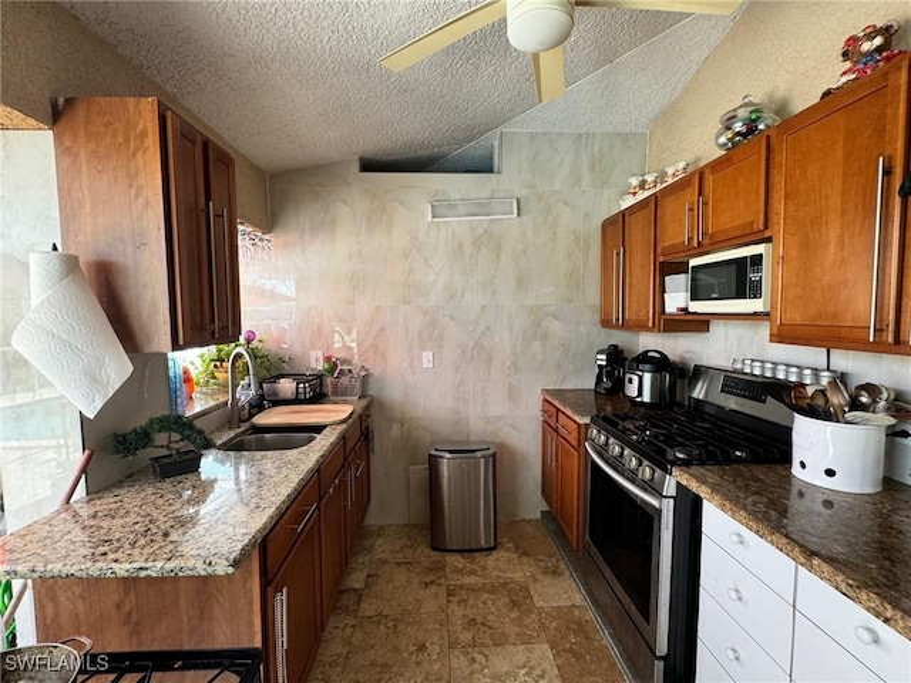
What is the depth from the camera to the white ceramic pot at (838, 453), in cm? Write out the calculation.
Opposite edges: (791, 453), (885, 453)
Physical span parallel to the image plane ≈ 27.8 cm
Span in pixels = 885 - 791 = 94 px
Focal length ≈ 430 px
Depth = focal length · physical span / span in pixels = 430 · 27.8 / 94 = 127.2 cm
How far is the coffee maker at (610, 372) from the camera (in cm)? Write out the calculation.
Opposite edges: (612, 343), (606, 395)
Physical span parallel to the image plane ≈ 34.6 cm
Span in pixels = √((612 - 606)² + (395 - 343)²) = 52 px
Depth = focal length · physical span / span in pixels = 430 · 34.6 / 52 = 286.1 cm
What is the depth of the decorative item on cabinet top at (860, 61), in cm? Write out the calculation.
Opposite edges: (819, 98), (902, 51)
Physical span parallel to the image plane ≈ 28.7 cm
Span in pixels = √((902 - 819)² + (98 - 51)²) = 95 px
Depth = focal length · physical span / span in pixels = 430 · 28.7 / 95 = 129.9 cm
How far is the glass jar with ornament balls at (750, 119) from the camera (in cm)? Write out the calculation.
Opposite edges: (714, 141), (773, 109)
Physical span parallel to the image plane ≈ 27.5 cm
Span in pixels = √((773 - 714)² + (141 - 109)²) = 67 px
Depth = focal length · physical span / span in pixels = 430 · 27.5 / 67 = 176.5 cm
